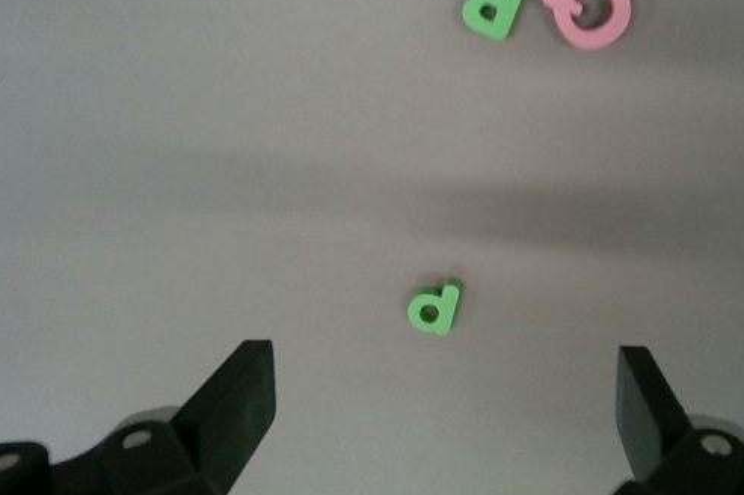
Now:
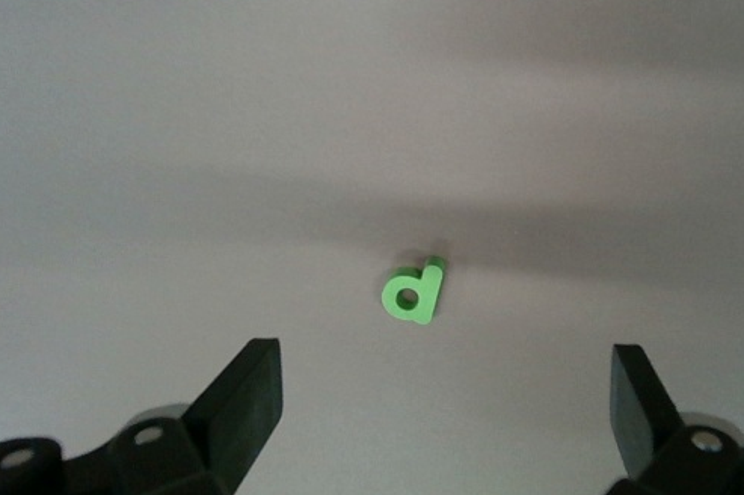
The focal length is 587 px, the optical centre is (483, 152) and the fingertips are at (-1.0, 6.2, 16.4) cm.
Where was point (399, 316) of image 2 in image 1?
[421, 328]
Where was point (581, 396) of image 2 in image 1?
[587, 398]
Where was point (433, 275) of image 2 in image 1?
[451, 293]
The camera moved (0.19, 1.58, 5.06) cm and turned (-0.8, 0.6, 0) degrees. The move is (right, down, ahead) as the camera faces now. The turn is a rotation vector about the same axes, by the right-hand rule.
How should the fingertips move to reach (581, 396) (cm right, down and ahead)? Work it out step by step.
In image 1: (587, 398)
Lens distortion: small
Corrected for the turn = (587, 398) rotated by (0.8, -0.6, 0) degrees = (580, 388)
Parallax in y = 388 - 396 = -8 px, too small to triangulate
Depth ≈ 28.4 cm
Right of the camera = (x - centre x) * depth / focal length = (581 - 483) * 28.4 / 587 = 4.7 cm
Down from the camera = (y - centre y) * depth / focal length = (396 - 152) * 28.4 / 587 = 11.8 cm
From the fingertips = (right, down, depth) - fingertips = (4.7, 11.8, 28.4) - (-1.0, 6.2, 16.4) = (5.7, 5.6, 12.0) cm
Between the fingers? no
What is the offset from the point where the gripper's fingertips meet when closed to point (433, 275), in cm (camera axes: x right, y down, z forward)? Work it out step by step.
In image 1: (451, 293)
Lens distortion: small
Corrected for the turn = (451, 293) rotated by (0.8, -0.6, 0) degrees = (445, 284)
Parallax in x = 445 - 433 = 12 px
Pixels from centre = 445 - 483 = -38 px
Depth = (focal length * move right - pixels from centre * move ahead) / parallax = (587 * 0.19 - (-38) * 5.06) / 12 = (111.53 - (-192.28)) / 12 = 303.81 / 12 = 25.3 cm
Right of the camera = (x - centre x) * depth / focal length = (433 - 483) * 25.3 / 587 = -2.2 cm
Down from the camera = (y - centre y) * depth / focal length = (275 - 152) * 25.3 / 587 = 5.3 cm
From the fingertips = (right, down, depth) - fingertips = (-2.2, 5.3, 25.3) - (-1.0, 6.2, 16.4) = (-1.2, -0.9, 8.9) cm
Between the fingers? no
